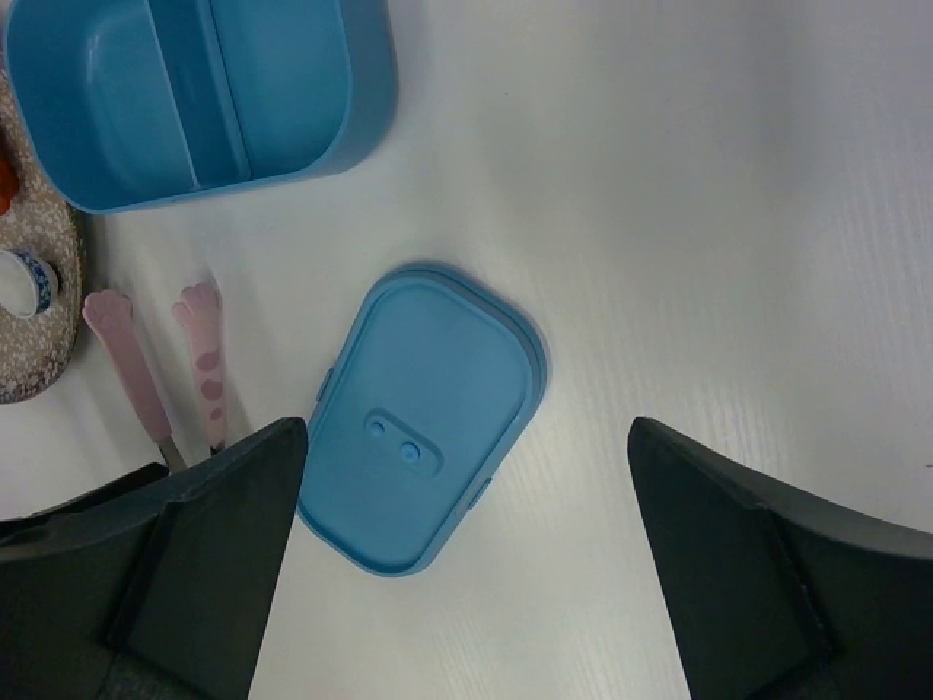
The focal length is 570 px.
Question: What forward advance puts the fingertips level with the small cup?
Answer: 0.168 m

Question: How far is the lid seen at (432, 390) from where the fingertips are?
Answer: 0.139 m

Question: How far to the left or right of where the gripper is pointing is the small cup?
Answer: left: 0.253 m

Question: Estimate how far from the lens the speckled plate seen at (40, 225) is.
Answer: 0.346 m

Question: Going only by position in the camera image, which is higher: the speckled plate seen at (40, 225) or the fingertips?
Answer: the speckled plate seen at (40, 225)

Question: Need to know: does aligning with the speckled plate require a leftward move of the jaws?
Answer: yes

